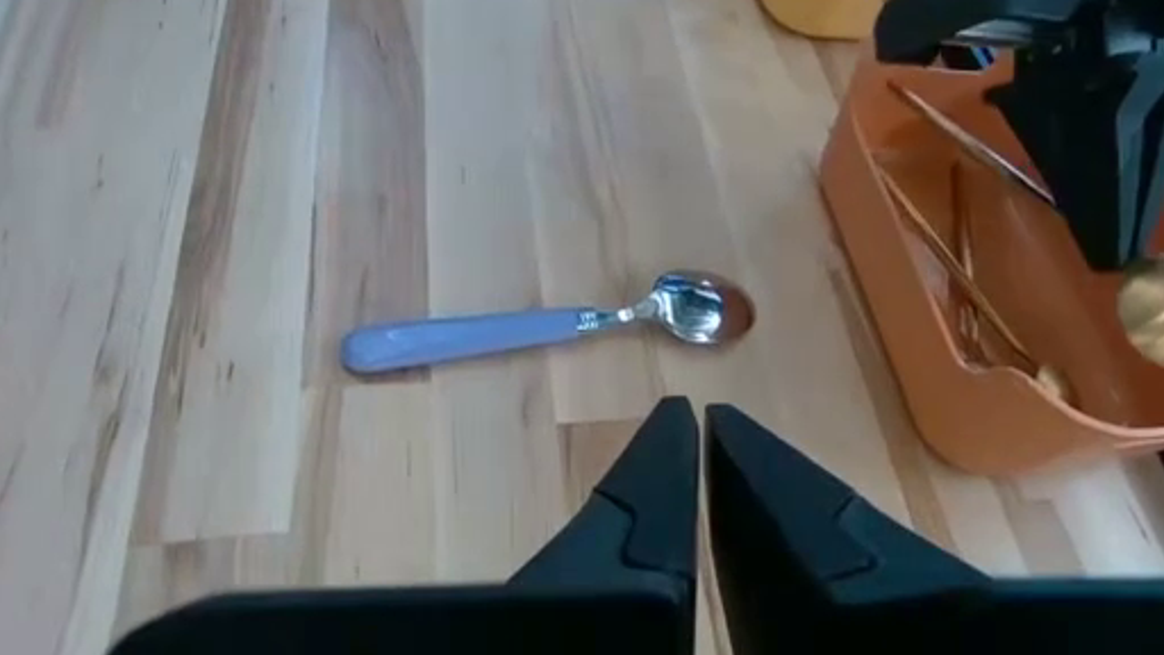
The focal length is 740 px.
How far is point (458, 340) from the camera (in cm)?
27.1
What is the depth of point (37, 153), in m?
0.273
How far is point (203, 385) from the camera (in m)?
0.244
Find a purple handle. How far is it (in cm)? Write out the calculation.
Position in the image: (392, 346)
Endpoints: (341, 354), (579, 320)
Size in pixels = √((579 − 341)² + (354 − 320)²) = 240 px
Actual size ≈ 8.7 cm
Distance = focal length × actual size ÷ size in pixels = 740 × 8.7 ÷ 240 = 26.8 cm
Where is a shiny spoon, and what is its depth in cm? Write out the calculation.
Position in the image: (701, 305)
Endpoints: (346, 337), (750, 303)
Size in pixels = √((750 − 346)² + (337 − 303)²) = 405 px
Actual size ≈ 16.3 cm
Distance = focal length × actual size ÷ size in pixels = 740 × 16.3 ÷ 405 = 29.8 cm
